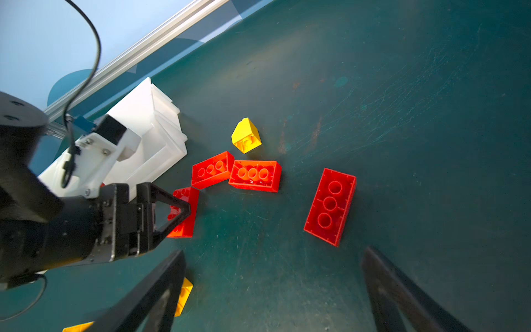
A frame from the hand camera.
If this photo were printed on thin paper and viewed through the back against a light, would the yellow sloped lego at (246, 137) appear to the right or left of the red lego at (330, 205)?
[A] right
[B] left
Answer: [A]
If the red lego at (330, 205) were packed so it is in the same image column as the yellow sloped lego at (246, 137), would that mean pushing it left?
[A] yes
[B] no
Answer: [A]
